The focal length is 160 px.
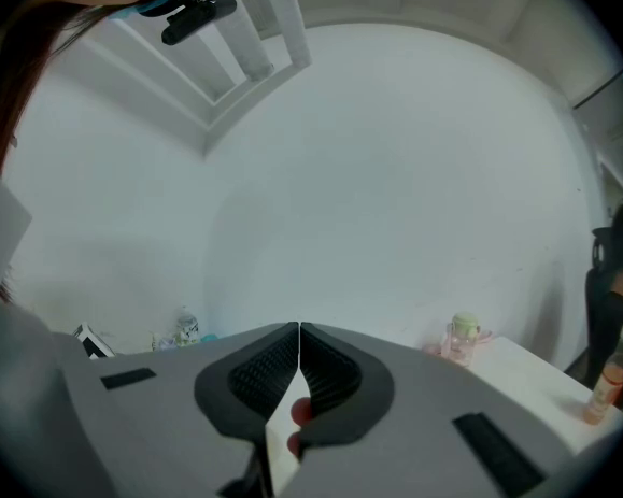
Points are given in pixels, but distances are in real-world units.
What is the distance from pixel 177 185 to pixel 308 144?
51.0 cm

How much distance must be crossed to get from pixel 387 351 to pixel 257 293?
0.528 metres

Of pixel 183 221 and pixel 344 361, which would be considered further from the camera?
pixel 183 221

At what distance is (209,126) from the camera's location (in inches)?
23.25

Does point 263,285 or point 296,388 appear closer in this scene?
point 296,388

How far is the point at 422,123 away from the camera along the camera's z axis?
0.435m

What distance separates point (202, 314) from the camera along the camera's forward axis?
1.860 ft

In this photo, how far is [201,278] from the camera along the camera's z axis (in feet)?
1.901

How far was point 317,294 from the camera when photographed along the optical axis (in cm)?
50.1

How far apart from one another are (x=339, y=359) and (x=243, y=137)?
0.762 meters

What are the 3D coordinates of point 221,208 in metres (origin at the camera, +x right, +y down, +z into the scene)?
(-0.349, -0.158, 0.565)

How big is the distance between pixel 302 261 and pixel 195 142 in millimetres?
703

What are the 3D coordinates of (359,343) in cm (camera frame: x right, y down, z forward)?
(2.6, 5.1, 7.9)

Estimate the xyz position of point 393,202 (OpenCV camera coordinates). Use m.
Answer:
(0.251, -0.141, 0.461)

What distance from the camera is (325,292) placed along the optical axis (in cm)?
49.7

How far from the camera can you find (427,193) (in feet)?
1.447

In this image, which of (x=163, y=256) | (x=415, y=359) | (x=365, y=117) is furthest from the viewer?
(x=365, y=117)

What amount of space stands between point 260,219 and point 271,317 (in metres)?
0.341

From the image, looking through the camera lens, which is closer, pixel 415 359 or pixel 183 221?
pixel 415 359

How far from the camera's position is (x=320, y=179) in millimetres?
500

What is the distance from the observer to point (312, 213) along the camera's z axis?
1.653ft

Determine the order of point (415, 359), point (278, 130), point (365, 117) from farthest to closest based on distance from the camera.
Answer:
point (278, 130)
point (365, 117)
point (415, 359)

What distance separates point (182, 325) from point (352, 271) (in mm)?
591
